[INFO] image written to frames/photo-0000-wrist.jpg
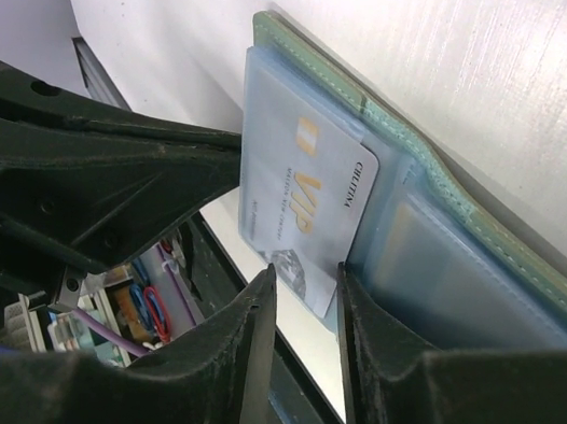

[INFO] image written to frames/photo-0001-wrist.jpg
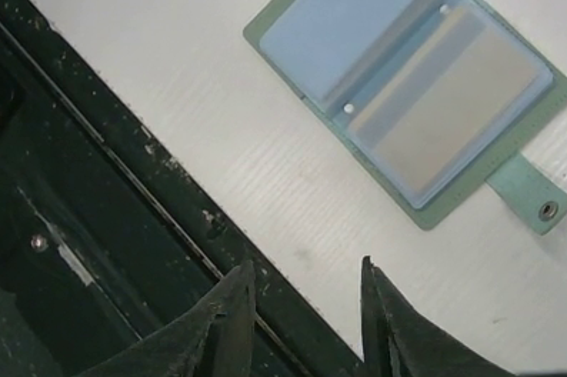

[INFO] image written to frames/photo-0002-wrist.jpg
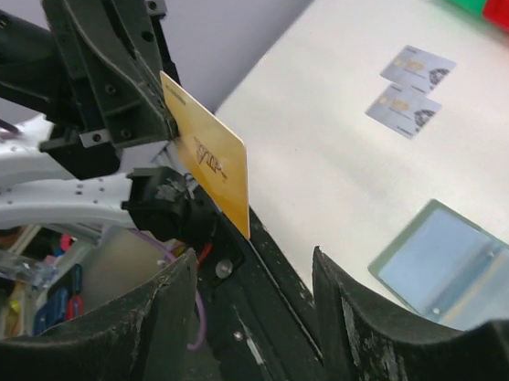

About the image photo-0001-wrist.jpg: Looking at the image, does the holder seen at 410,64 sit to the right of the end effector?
Yes.

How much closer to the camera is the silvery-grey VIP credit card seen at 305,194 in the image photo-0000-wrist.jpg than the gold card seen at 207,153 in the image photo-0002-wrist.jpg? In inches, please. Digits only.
1.3

